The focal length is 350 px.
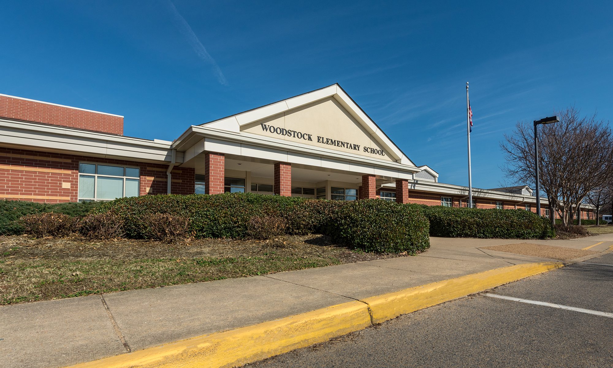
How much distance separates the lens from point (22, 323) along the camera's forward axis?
3.51 meters

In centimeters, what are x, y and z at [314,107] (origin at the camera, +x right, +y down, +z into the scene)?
(39, -376, 1711)

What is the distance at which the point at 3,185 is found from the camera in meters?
11.8

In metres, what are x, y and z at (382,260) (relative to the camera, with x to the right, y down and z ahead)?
(1.71, 1.72, 7.84)

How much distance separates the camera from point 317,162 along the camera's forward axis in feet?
53.4

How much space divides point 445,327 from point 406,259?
4.02 m

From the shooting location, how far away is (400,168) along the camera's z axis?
19.8m

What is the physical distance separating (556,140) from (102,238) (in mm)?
25068

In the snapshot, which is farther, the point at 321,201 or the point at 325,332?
the point at 321,201

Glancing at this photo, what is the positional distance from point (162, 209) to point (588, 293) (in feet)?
31.8

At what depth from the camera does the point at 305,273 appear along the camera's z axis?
6230 mm

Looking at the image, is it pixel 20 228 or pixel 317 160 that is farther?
pixel 317 160

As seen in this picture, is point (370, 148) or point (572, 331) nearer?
point (572, 331)

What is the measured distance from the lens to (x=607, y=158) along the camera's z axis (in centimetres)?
2184

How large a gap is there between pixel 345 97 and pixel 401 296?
1467 cm

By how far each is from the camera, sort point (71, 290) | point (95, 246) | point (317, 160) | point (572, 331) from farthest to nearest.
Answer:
point (317, 160)
point (95, 246)
point (71, 290)
point (572, 331)

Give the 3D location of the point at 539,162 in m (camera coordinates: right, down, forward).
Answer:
(15.63, -1.41, 23.28)

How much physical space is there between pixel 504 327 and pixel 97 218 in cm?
916

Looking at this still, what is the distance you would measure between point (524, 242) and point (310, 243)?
27.8 ft

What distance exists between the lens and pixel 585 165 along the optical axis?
21391mm

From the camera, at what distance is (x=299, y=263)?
7.01 meters

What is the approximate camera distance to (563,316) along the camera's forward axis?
439 centimetres

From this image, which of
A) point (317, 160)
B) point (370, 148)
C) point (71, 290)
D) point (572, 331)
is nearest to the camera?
point (572, 331)
